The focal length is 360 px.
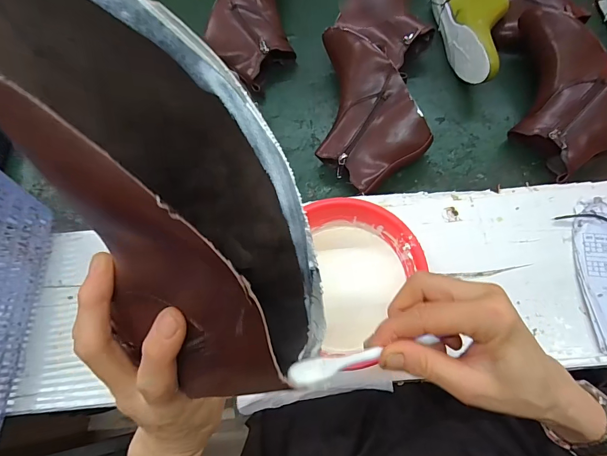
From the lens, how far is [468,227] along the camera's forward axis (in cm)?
47.6

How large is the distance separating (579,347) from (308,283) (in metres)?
0.390

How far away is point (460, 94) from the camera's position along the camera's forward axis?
1.962 feet

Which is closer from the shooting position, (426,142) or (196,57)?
(196,57)

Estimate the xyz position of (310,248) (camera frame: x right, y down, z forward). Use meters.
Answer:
(0.005, 0.012, 0.219)

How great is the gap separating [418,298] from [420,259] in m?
0.166

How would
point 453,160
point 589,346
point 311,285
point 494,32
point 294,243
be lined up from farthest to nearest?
1. point 494,32
2. point 453,160
3. point 589,346
4. point 311,285
5. point 294,243

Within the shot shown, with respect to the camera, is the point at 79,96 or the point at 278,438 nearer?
the point at 79,96

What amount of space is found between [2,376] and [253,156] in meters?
0.470

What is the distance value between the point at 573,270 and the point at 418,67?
0.417 metres

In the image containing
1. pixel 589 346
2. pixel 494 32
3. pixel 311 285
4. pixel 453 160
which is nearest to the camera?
pixel 311 285

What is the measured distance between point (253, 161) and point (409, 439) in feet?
1.391

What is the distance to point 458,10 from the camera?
1.916 feet

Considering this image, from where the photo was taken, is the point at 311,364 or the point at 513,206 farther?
the point at 513,206

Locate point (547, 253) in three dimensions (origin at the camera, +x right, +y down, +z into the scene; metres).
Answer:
(0.324, 0.034, 0.448)

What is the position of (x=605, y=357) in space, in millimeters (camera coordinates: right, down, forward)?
(362, 155, 399)

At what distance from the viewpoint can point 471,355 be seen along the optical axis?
0.758 ft

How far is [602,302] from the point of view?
0.419 meters

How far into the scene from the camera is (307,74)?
2.168 feet

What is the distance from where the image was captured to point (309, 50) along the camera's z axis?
0.677 m

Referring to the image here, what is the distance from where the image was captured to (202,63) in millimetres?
174

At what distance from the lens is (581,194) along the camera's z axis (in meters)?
0.467

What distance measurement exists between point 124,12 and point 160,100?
0.038m
